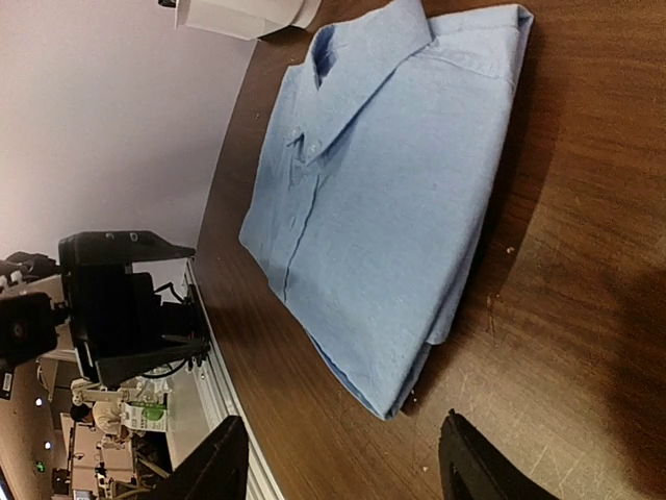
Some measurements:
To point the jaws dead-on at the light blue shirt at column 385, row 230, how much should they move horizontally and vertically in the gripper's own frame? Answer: right by 2.2 cm, up by 2.4 cm
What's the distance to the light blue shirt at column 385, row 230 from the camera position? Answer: approx. 17.8 cm
